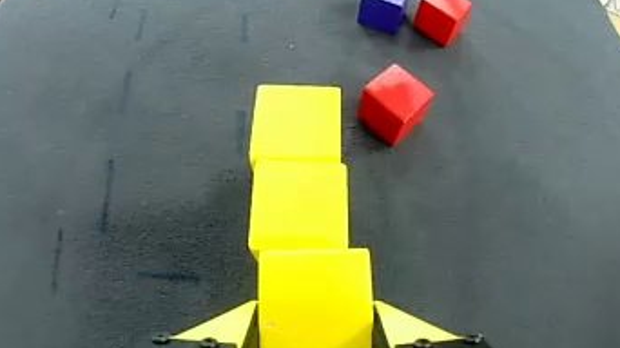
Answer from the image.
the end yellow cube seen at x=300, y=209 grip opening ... 1.2 in
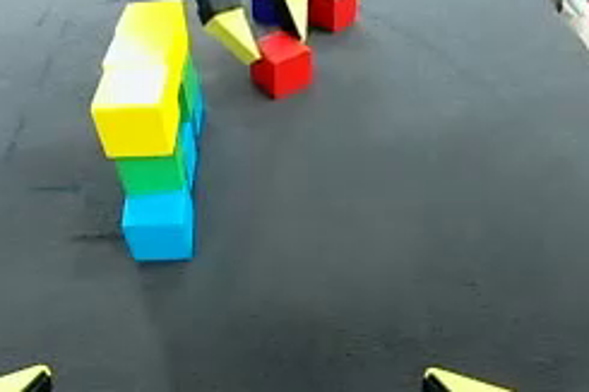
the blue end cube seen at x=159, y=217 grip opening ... 1.4 in
